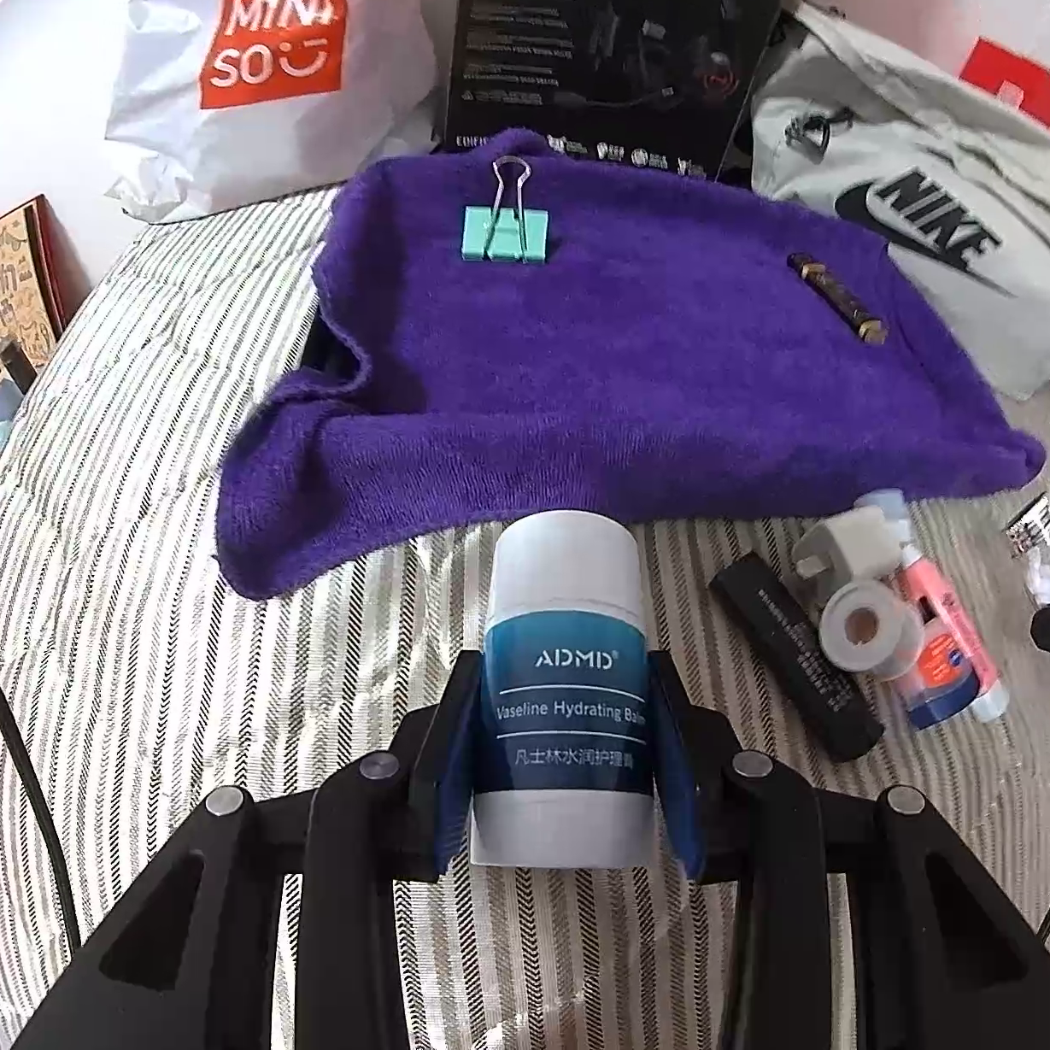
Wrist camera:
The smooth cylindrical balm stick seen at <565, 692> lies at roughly 9.2 centimetres from the camera.
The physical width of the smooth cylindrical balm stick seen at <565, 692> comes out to 3.3 centimetres.
